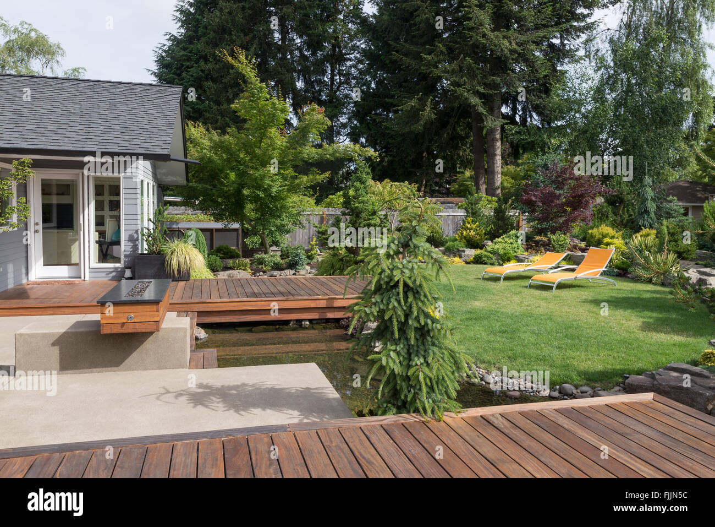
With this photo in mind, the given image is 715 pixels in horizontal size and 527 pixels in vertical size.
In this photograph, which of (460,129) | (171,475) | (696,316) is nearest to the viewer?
(171,475)

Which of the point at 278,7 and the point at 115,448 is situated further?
the point at 278,7

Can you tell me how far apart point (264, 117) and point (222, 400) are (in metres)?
10.1

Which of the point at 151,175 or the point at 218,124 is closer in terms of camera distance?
the point at 151,175

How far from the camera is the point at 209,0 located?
1075 inches

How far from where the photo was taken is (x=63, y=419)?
3.75m

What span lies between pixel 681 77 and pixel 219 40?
21.0 metres

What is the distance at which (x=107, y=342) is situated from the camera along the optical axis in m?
5.04

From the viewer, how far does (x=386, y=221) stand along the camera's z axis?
402 inches

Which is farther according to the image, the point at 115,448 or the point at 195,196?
the point at 195,196

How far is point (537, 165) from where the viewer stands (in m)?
17.6

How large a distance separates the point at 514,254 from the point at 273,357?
9.43 m

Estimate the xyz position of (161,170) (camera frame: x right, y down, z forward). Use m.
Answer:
(-5.11, -2.43, 13.35)

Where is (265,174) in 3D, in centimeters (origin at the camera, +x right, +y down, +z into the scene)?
(-226, -217, 1254)

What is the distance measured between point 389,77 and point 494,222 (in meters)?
12.0

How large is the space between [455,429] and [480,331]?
394cm

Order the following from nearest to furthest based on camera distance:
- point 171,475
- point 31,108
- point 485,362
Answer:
point 171,475
point 485,362
point 31,108

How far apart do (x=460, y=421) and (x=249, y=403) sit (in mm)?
1707

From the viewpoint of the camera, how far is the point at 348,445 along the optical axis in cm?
304

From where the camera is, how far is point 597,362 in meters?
5.76

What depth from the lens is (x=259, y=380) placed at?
4.78 meters

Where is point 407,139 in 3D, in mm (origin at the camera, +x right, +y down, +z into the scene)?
(2343, -5786, 23781)

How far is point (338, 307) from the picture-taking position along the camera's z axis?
8.27 metres
